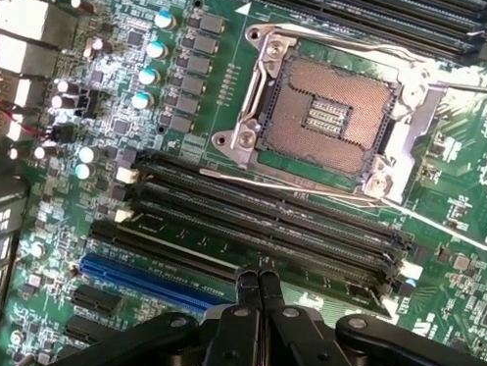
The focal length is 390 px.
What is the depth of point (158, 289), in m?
0.21
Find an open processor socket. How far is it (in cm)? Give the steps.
Pixel: (327, 119)
Edges: (248, 85), (418, 138)
Size in pixels = √((418 - 248)² + (138 - 85)²) = 178 px
Real size ≈ 8.5 cm
Depth = focal length · real size / size in pixels = 390 · 8.5 / 178 = 18.6 cm
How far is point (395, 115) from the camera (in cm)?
19.0
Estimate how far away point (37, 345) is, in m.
0.23
